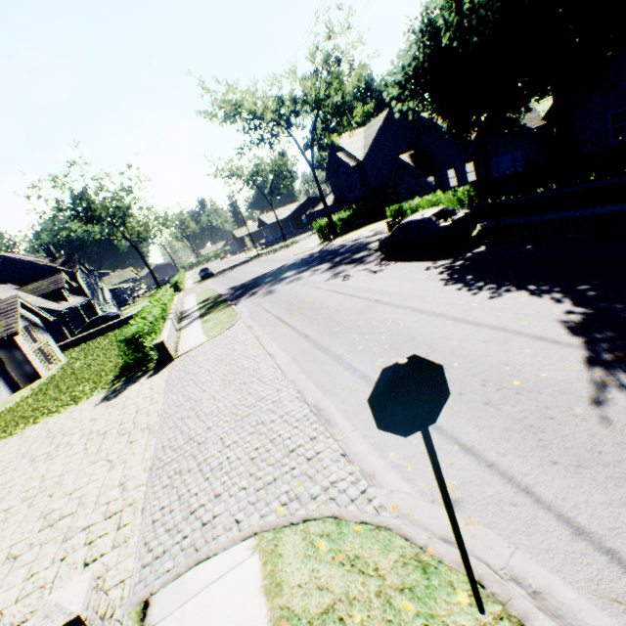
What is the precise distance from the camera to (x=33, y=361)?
65.1ft

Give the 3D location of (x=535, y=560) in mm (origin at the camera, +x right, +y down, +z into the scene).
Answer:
(1940, 2161, 2729)

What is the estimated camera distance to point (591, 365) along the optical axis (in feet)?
14.8

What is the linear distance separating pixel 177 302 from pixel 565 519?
1060 inches

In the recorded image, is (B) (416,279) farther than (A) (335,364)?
Yes

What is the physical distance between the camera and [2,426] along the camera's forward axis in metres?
12.9

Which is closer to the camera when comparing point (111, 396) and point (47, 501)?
point (47, 501)

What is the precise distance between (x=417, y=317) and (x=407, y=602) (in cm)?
622

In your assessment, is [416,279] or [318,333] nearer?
[318,333]

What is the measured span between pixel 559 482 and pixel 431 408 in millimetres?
2473

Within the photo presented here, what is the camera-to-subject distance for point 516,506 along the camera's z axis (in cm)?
317

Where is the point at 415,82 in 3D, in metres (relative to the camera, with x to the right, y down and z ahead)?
(4.32, -9.73, 13.22)

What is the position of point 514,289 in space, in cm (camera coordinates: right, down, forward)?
(492, -58, 763)

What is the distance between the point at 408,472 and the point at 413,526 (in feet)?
2.47

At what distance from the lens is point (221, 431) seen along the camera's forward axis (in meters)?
6.36

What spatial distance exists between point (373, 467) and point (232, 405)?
13.1 feet

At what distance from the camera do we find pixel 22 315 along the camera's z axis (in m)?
21.1

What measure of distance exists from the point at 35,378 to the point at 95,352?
11.2 ft

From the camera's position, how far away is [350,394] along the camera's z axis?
601cm

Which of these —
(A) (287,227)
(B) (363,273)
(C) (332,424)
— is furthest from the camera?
(A) (287,227)

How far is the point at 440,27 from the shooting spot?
13.1m

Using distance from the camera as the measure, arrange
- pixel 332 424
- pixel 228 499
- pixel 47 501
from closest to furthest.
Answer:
pixel 228 499 < pixel 332 424 < pixel 47 501

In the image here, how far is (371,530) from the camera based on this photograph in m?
3.39
